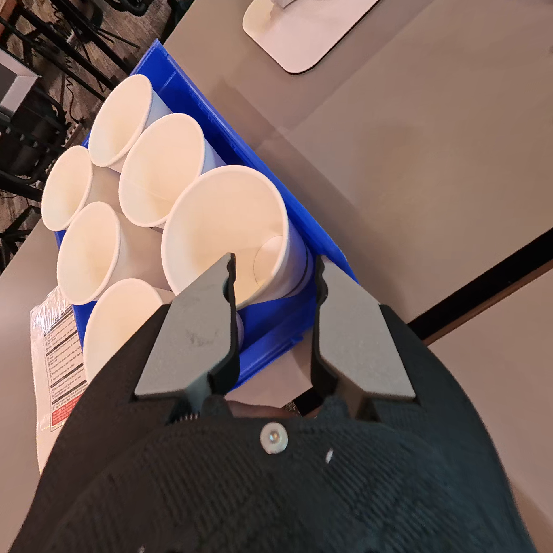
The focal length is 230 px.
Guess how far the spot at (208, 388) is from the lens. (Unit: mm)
About 67mm.

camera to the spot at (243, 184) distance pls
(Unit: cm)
Roughly 14.4cm.

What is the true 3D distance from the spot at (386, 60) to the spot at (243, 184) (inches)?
Looks like 8.6in.

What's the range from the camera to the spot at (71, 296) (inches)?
The spot at (71, 296) sits about 7.8in away.

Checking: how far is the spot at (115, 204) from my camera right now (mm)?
Estimated at 241mm.

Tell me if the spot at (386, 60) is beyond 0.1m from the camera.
Yes.

